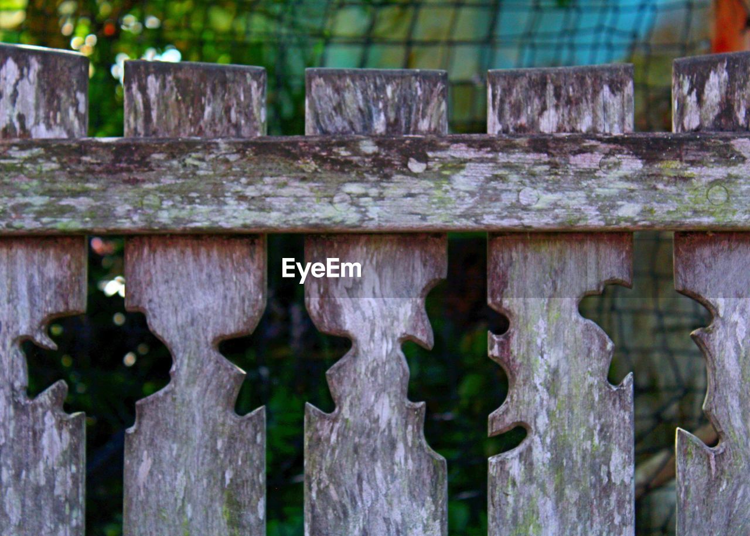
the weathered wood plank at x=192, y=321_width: 8.1 cm
